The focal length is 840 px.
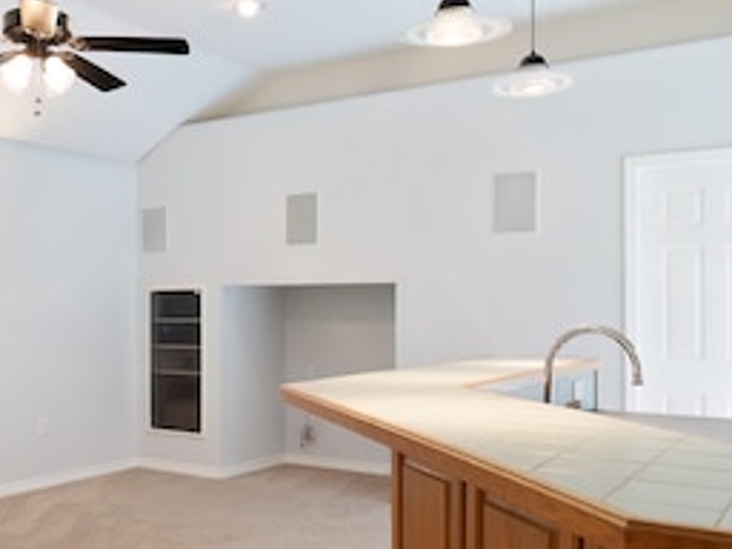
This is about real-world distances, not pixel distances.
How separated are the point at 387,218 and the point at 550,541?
4.93 meters

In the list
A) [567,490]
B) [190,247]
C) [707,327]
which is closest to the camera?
[567,490]

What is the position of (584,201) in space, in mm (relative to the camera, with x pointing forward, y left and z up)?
(5794, -1323, 458)

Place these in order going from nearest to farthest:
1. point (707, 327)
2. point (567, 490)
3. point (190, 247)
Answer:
point (567, 490) → point (707, 327) → point (190, 247)

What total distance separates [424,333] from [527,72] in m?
2.69

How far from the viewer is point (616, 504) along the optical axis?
1.20m

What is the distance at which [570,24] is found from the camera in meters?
6.02

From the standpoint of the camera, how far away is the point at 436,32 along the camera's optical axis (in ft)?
8.92

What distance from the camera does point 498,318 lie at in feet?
19.7

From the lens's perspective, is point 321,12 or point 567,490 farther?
point 321,12

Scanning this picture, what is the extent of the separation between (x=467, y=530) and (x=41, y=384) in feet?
17.0

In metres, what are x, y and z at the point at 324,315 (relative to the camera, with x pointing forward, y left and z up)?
(7.45, 0.40, -0.37)

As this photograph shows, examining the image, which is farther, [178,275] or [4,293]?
[178,275]

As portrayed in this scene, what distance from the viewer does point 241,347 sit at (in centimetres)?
713

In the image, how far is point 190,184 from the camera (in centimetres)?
707

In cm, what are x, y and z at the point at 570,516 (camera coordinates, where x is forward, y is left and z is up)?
(124, -27, -33)

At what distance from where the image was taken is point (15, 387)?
19.7ft

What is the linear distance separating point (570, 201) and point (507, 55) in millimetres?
1146

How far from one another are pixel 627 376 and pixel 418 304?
4.65 ft

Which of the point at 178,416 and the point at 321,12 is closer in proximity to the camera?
the point at 321,12

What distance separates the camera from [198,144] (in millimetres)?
7030

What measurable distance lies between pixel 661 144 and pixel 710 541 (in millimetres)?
4843

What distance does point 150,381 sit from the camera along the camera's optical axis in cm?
721
